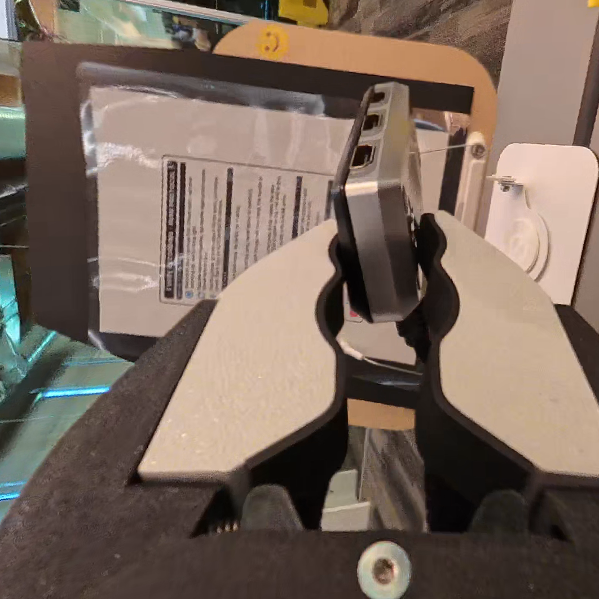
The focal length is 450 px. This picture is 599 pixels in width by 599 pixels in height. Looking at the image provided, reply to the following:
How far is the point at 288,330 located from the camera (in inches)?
3.52

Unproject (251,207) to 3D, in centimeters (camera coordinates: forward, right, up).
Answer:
(39.3, -3.5, 8.0)

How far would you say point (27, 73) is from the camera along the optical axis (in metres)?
0.478

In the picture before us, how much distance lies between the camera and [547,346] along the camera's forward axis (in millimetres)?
77

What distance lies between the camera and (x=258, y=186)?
15.21 inches

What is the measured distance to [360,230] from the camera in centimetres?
10.7

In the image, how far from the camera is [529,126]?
0.455 metres

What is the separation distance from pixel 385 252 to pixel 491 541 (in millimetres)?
69

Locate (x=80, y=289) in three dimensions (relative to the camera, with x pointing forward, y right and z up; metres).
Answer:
(0.509, -0.207, 0.014)

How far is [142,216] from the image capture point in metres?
0.409

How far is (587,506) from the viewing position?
0.056 metres

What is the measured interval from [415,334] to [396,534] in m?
0.085

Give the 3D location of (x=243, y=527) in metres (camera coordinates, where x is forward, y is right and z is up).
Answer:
(0.062, -0.006, -0.028)

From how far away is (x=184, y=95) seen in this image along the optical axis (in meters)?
0.369

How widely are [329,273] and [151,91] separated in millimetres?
333
